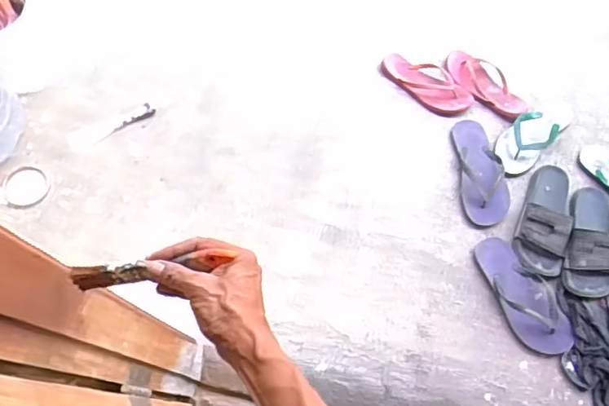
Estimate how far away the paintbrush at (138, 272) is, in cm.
56.0
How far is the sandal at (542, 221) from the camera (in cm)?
127.6
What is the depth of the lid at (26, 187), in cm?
129.2
